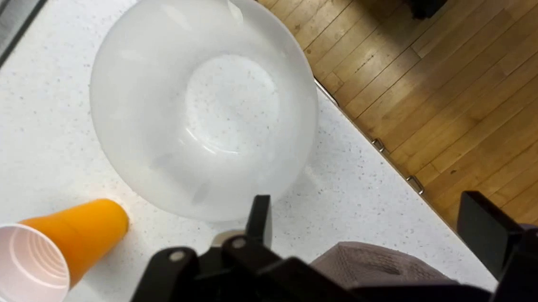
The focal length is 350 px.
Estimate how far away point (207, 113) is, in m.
0.383
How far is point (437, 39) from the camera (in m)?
1.151
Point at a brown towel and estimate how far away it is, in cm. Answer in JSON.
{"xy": [356, 263], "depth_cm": 38.2}
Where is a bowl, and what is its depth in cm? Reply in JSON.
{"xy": [204, 96], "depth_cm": 37.9}
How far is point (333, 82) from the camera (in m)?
1.226
